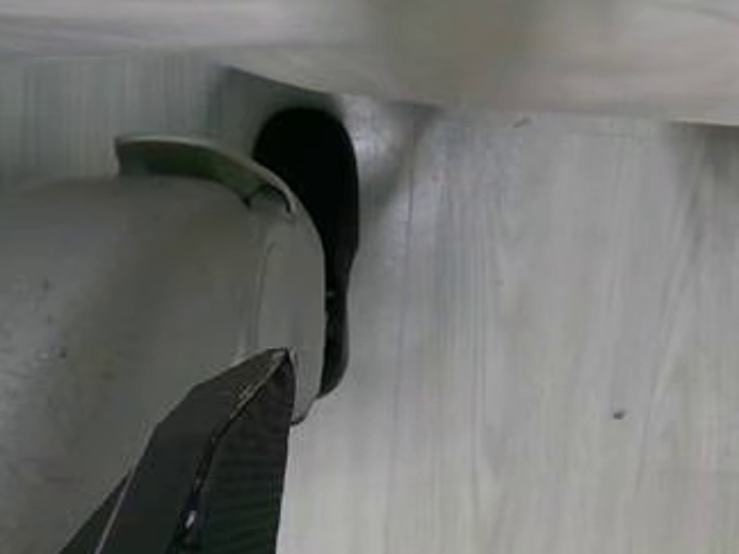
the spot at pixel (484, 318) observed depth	25.0 in
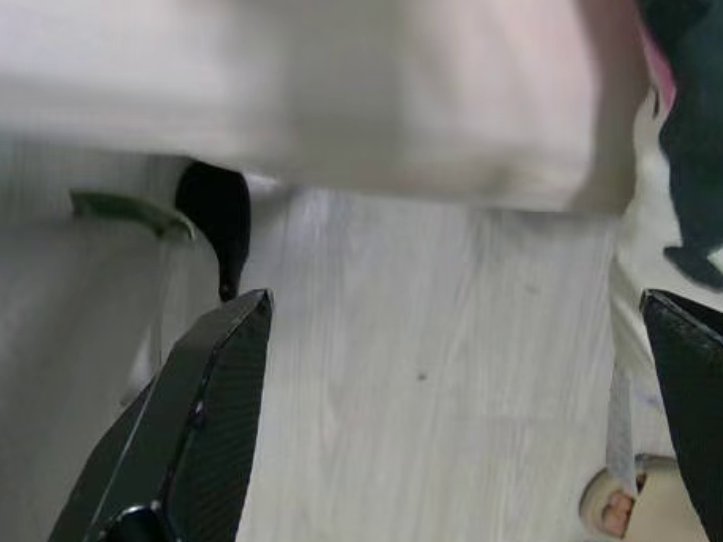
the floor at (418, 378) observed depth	27.2 in
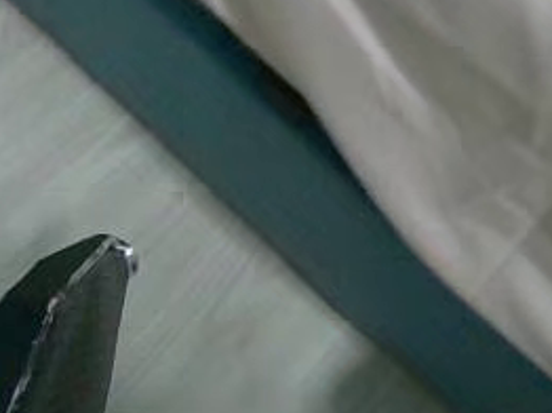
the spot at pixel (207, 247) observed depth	27.2 in
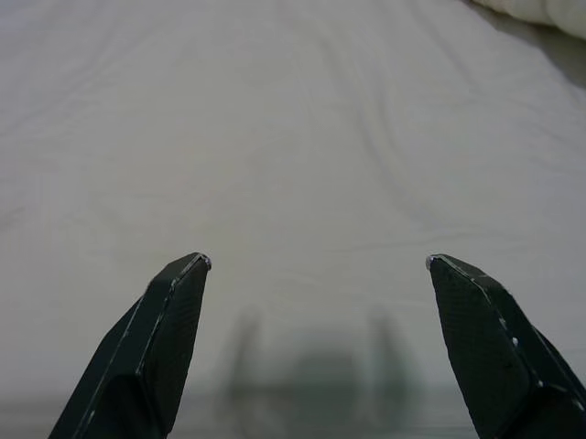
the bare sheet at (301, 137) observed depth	11.7 in
